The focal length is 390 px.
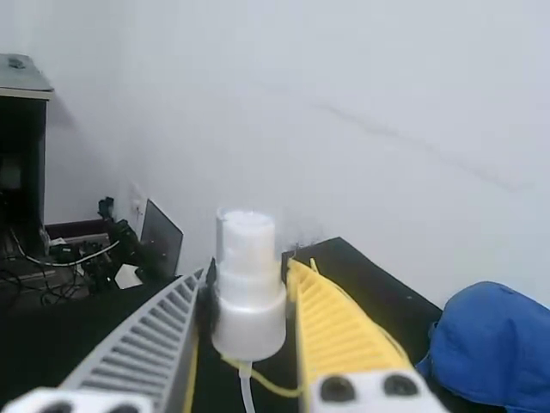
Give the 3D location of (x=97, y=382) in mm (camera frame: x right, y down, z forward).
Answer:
(-33, 36, 77)

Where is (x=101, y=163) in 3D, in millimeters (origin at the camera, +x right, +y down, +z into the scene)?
(-688, -161, 1667)

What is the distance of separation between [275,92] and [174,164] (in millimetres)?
524

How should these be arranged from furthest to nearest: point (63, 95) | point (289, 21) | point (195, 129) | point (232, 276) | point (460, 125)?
point (63, 95), point (195, 129), point (289, 21), point (460, 125), point (232, 276)

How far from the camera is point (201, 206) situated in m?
1.175

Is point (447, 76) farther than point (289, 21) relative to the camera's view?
No

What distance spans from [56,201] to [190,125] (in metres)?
0.848

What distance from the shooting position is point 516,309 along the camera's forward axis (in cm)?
46.7

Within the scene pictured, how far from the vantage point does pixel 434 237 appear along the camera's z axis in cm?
62.8

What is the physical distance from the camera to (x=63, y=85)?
150.1cm

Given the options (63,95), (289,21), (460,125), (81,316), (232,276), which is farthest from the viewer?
(63,95)

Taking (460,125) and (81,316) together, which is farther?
(460,125)

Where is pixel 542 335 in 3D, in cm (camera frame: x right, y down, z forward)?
(31.4, 15.1, 43.9)

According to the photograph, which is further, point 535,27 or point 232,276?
point 535,27

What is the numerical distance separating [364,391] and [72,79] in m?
1.689

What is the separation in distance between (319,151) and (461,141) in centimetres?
28.2

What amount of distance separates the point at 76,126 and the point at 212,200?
80.5 cm

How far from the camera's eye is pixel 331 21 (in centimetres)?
74.4

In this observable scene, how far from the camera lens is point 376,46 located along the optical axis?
2.220ft

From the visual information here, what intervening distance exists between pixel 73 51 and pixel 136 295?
130.3cm

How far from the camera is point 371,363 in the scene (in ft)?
0.285

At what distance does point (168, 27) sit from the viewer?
119.7 cm

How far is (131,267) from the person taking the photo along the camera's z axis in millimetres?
1467
